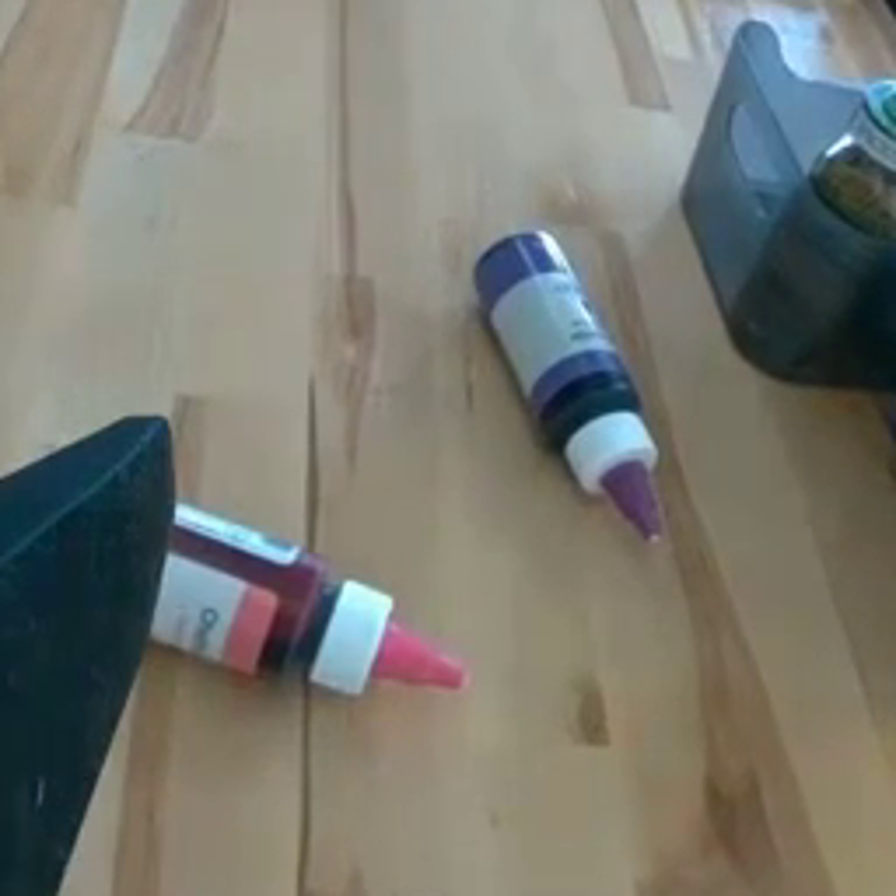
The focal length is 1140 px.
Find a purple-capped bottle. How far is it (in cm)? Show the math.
Position in the image: (565, 362)
Endpoints: (532, 412), (623, 367)
Apparent span = sqrt((623 - 532)^2 + (412 - 367)^2) = 102 px
Physical span: about 3.4 cm
Distance = focal length * physical span / apparent span = 1140 * 3.4 / 102 = 38.0 cm
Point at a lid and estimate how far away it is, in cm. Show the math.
Position in the image: (348, 652)
Endpoints: (335, 686), (371, 588)
Apparent span = sqrt((371 - 335)^2 + (686 - 588)^2) = 104 px
Physical span: about 2.6 cm
Distance = focal length * physical span / apparent span = 1140 * 2.6 / 104 = 28.5 cm
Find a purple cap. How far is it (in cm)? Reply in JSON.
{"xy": [628, 484], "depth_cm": 36.4}
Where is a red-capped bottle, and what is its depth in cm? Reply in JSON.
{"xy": [260, 614], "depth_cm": 28.9}
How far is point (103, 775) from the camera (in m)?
0.282
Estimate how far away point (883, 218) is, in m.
0.402
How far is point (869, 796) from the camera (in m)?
0.333
